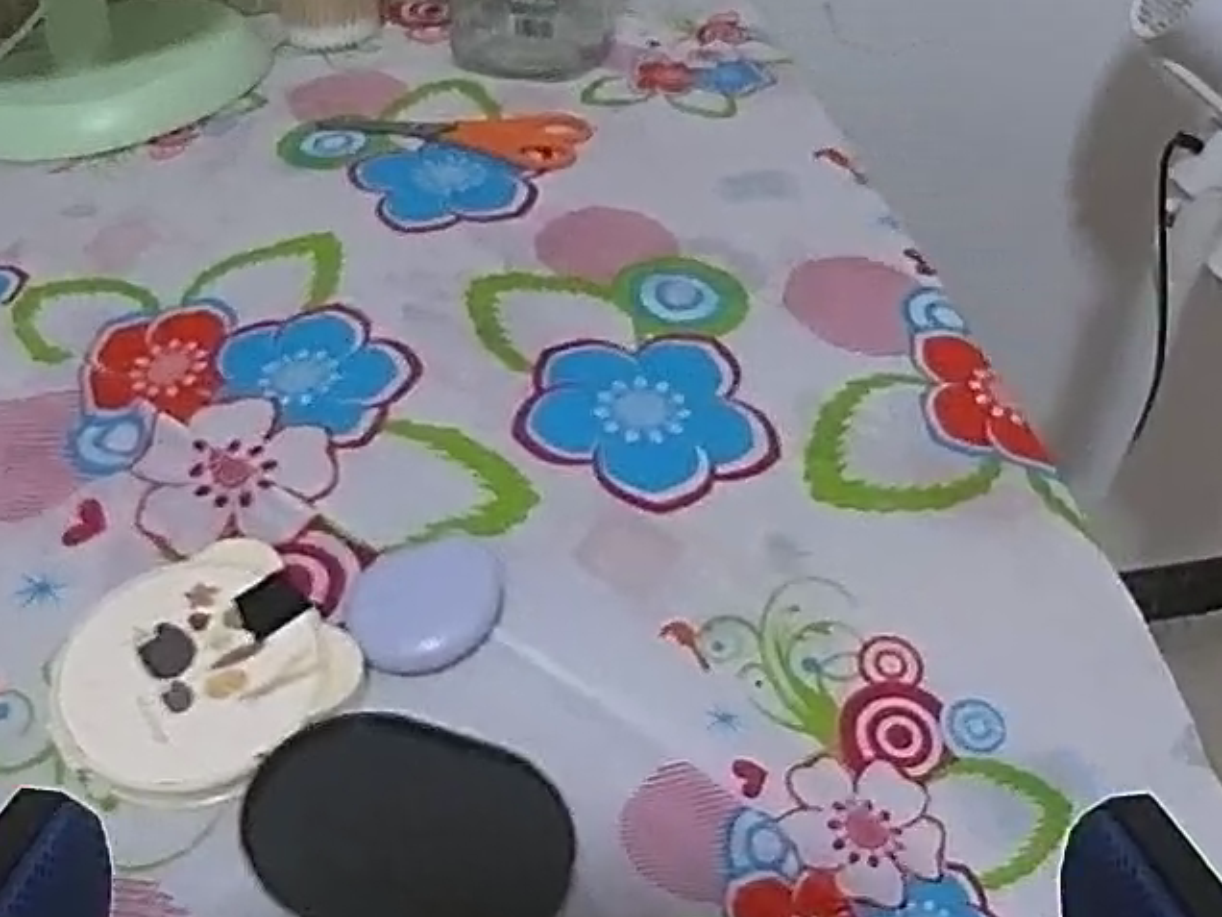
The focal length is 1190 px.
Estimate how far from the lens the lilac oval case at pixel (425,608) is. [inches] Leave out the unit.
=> 12
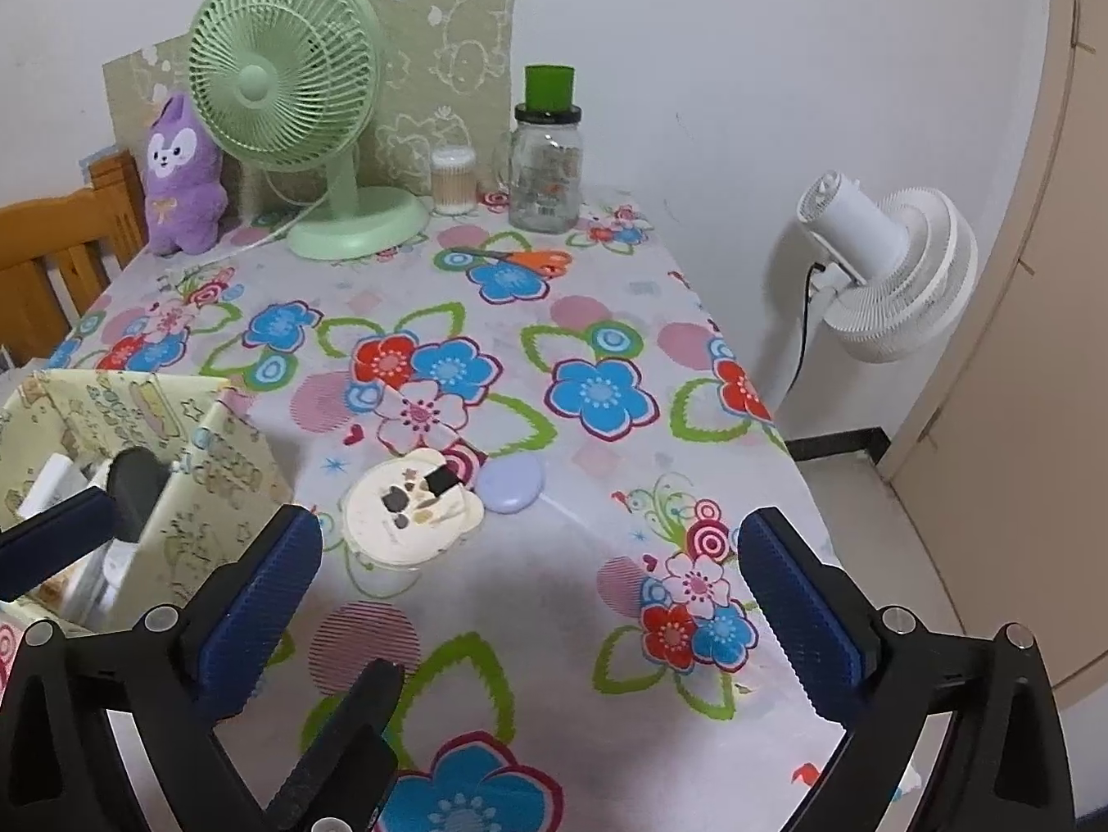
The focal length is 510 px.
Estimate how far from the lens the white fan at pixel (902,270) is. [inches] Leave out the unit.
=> 21
